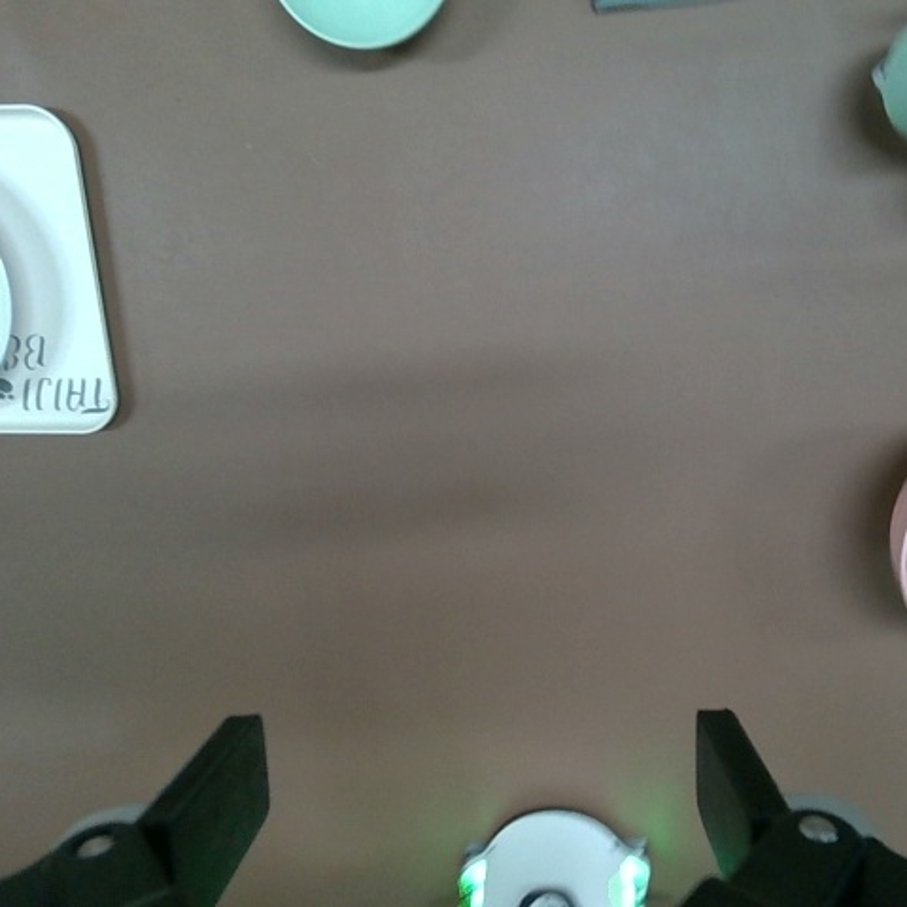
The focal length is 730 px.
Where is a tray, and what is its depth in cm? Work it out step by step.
Pixel: (8, 155)
Endpoints: (19, 106), (19, 433)
Size in the image = 433 - 106 = 327 px
Actual size ≈ 27.1 cm
Depth = focal length · actual size / size in the image = 730 · 27.1 / 327 = 60.5 cm
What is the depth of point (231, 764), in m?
0.131
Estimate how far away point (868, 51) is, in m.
0.534
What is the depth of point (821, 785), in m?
0.703
